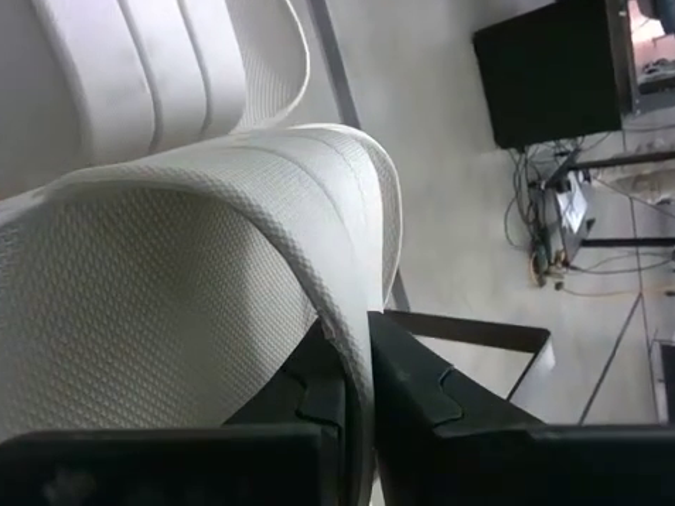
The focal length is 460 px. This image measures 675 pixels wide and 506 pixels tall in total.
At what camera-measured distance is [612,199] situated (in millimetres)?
3492

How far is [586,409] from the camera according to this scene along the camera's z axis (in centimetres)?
334.4

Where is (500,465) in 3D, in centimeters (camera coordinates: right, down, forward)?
(1.4, 1.9, 4.1)

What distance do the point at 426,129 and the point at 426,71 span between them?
0.843 ft

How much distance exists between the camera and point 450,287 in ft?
6.959

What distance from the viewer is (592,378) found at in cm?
343.2

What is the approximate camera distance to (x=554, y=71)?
2.087 metres

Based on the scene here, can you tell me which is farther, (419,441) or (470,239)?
(470,239)

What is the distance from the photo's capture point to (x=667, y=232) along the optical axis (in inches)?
179.18

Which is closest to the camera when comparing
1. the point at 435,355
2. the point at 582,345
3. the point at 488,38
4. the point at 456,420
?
the point at 456,420

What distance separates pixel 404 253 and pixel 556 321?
1.634 m

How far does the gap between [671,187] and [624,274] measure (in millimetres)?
1132

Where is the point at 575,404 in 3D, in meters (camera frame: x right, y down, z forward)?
(1.616, 1.036, 3.189)

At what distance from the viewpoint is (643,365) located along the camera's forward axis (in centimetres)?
444.1

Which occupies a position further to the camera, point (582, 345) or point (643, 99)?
point (582, 345)

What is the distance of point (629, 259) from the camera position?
3.692 m

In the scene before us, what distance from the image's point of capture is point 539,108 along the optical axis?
2.195 metres

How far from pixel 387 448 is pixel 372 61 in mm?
1864

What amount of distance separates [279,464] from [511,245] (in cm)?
269.1

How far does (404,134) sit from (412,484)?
6.309ft

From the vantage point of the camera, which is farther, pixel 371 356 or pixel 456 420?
pixel 371 356

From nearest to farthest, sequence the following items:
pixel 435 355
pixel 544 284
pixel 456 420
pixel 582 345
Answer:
pixel 456 420 < pixel 435 355 < pixel 544 284 < pixel 582 345

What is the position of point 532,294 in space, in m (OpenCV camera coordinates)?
(1.136, 0.244, 2.731)
